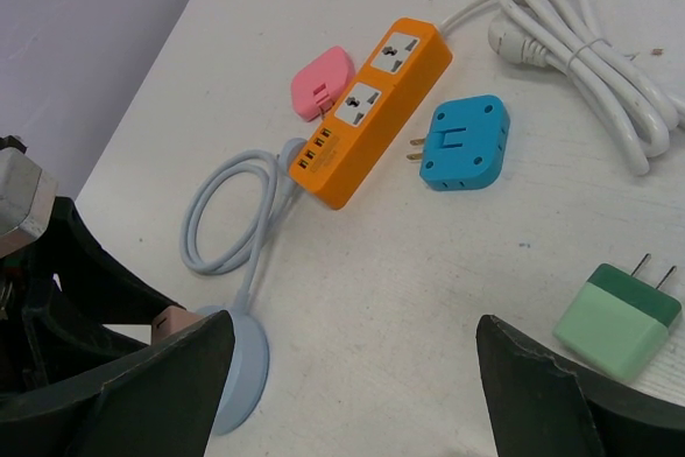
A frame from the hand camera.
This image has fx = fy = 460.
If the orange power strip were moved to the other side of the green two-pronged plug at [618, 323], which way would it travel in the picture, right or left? right
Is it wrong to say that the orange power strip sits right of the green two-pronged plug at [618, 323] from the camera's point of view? yes
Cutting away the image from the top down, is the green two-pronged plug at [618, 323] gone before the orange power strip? no
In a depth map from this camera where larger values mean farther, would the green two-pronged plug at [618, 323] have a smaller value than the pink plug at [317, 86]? yes
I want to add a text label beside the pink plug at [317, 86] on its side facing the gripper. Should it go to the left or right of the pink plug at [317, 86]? right
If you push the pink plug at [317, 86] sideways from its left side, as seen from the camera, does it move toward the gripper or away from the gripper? toward the gripper
